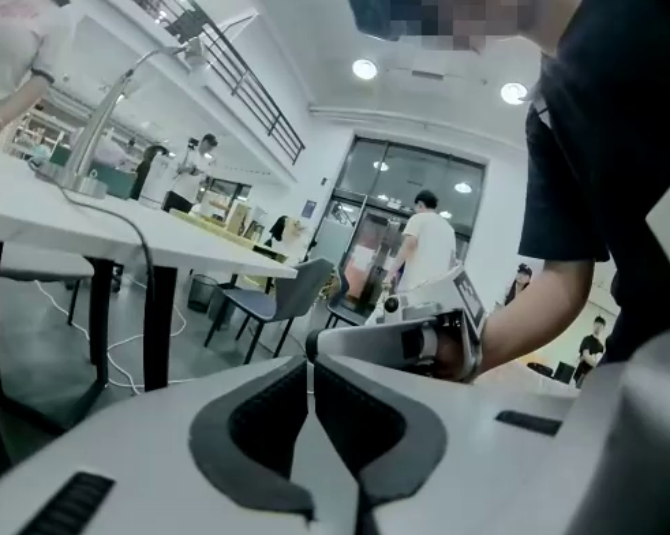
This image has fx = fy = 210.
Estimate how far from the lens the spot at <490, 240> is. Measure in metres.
Around 3.855 metres.
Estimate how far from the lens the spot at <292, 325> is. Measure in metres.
Around 2.239 metres.
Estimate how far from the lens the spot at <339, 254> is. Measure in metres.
Around 4.900 metres.
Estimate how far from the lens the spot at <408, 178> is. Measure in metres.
Around 4.713 metres.
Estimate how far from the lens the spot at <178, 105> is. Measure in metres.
Around 2.225 metres.
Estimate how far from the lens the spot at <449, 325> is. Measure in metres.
Around 0.171 metres.
